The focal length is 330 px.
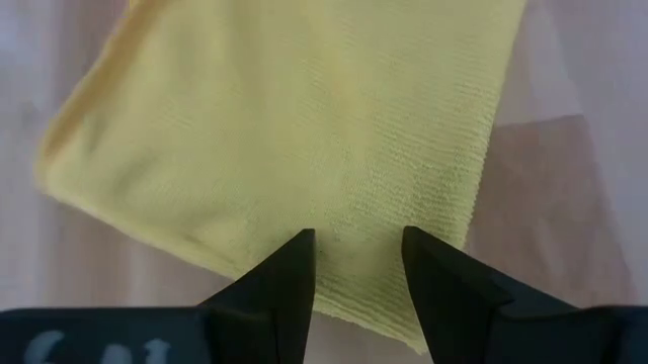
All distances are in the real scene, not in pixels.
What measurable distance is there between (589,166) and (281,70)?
11.7 cm

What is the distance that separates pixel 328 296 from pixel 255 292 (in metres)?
0.053

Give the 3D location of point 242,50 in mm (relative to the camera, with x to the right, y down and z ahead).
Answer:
(-35, -56, 134)

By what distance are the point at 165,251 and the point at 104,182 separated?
3.8cm

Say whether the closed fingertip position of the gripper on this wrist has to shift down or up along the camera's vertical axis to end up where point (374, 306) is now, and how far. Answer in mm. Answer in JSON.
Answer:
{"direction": "down", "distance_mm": 21}

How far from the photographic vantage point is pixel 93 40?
0.155m

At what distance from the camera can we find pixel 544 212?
0.367ft

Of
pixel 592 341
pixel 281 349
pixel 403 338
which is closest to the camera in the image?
pixel 592 341

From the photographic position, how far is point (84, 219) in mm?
136

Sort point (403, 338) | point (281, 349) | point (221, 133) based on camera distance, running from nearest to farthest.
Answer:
point (281, 349) < point (403, 338) < point (221, 133)

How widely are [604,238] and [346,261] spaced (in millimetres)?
86

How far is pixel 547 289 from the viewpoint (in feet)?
0.352

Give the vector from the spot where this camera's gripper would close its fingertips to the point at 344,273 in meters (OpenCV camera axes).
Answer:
(-0.004, 0.011, 0.003)

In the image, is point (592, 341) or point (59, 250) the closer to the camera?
point (592, 341)

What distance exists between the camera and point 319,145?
0.122 meters

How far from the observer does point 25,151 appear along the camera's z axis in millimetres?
149

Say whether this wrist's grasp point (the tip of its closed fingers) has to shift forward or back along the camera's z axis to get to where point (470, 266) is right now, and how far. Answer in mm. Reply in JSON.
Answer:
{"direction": "back", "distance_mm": 35}

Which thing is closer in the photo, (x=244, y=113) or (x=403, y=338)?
(x=403, y=338)

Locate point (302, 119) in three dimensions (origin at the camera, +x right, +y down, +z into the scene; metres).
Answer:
(-0.009, -0.025, 0.125)

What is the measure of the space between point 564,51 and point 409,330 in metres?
0.117

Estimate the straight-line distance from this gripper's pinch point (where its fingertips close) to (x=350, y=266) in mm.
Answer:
10

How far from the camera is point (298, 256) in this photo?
0.082 metres

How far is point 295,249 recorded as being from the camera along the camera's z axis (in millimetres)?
86

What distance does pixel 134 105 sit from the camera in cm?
13.7

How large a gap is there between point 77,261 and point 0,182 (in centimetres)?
5.7

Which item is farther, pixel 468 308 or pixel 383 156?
pixel 383 156

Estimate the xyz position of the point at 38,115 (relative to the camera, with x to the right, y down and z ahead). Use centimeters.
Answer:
(-13.5, -3.3, 15.2)
